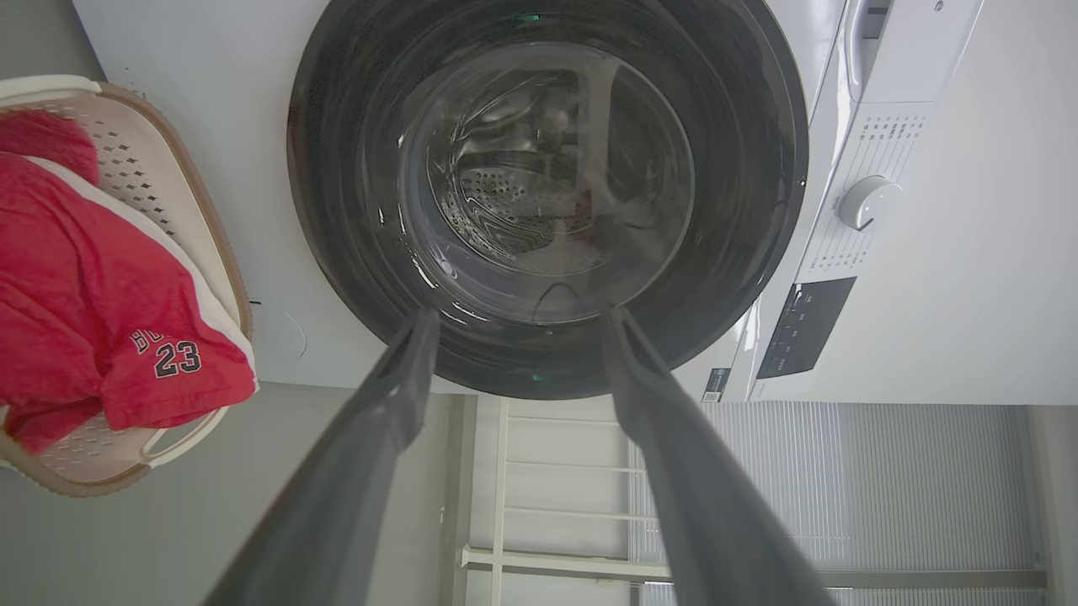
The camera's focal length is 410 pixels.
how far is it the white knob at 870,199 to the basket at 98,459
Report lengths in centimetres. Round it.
75 cm
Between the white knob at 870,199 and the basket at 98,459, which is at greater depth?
the white knob
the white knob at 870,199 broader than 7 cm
no
